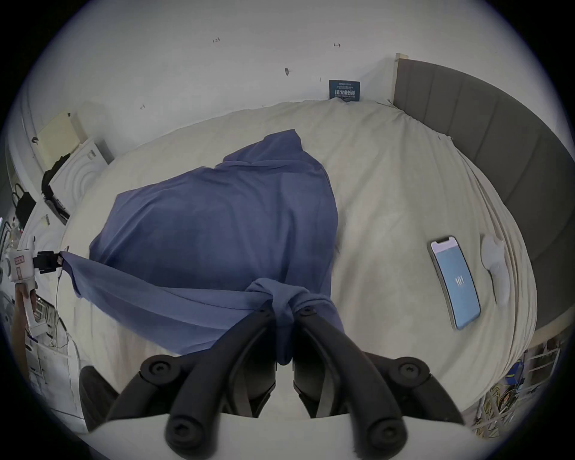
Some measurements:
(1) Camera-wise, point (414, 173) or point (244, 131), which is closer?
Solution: Point (414, 173).
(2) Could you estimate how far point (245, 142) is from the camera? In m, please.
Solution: 0.423 m.
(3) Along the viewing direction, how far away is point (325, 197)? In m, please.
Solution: 0.275 m.
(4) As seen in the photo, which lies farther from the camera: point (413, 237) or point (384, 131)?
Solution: Point (384, 131).
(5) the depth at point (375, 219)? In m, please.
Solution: 0.245 m.
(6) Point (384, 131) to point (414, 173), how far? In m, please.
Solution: 0.218 m.
